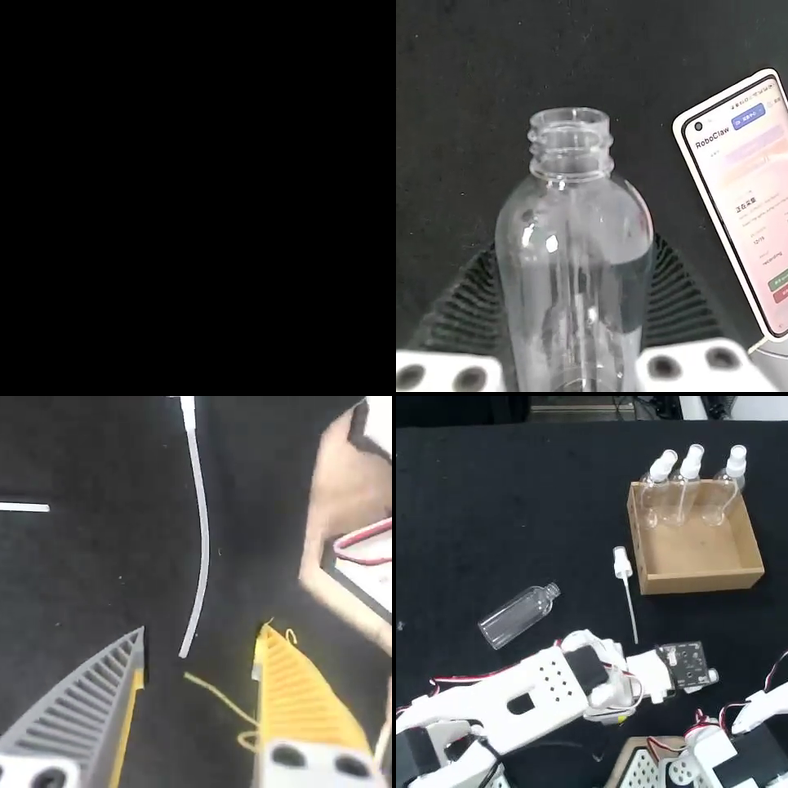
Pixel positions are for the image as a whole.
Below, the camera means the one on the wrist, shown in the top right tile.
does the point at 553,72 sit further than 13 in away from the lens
no
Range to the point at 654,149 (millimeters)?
Estimated at 208 mm.
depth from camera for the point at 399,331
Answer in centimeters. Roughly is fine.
I'd say 19 cm.
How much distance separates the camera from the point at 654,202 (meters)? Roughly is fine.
0.21 m, roughly.
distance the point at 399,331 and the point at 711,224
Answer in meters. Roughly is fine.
I get 0.18 m.
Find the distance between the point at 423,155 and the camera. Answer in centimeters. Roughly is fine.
18 cm from the camera.
